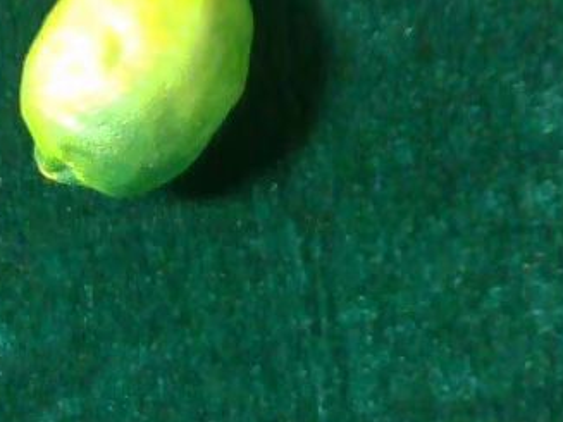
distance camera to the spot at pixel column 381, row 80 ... 35.1 cm
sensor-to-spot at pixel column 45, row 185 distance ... 37.8 cm
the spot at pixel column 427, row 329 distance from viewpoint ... 34.6 cm
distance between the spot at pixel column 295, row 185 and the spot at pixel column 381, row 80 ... 4.6 cm
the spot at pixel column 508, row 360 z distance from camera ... 34.0 cm
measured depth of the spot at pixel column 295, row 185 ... 35.7 cm
